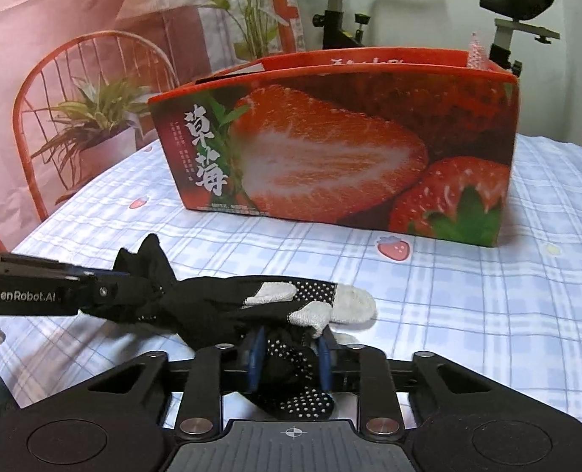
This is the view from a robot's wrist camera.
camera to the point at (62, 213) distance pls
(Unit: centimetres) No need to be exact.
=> Somewhere near 42 cm.
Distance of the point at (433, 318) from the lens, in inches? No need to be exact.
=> It's 6 in away.
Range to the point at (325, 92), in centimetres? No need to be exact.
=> It's roughly 19 cm from the lens.
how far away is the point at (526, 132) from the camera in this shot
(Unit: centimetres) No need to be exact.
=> Close to 91 cm.
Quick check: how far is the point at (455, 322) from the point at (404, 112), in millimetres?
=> I get 127 mm.
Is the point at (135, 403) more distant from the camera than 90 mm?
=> Nope
